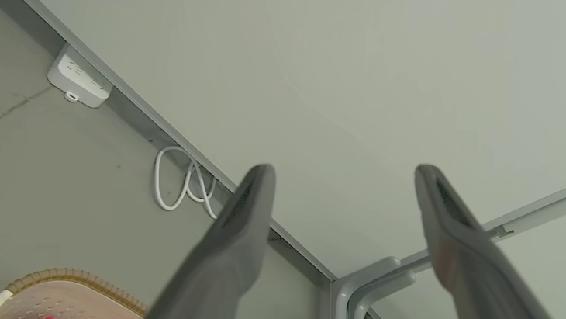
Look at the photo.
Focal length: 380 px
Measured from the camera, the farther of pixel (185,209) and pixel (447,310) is pixel (447,310).
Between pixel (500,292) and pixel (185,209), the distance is seventy-eight centimetres.
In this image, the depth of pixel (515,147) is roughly sixty-six centimetres.
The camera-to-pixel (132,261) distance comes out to sixty-six centimetres.
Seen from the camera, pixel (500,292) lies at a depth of six centimetres.
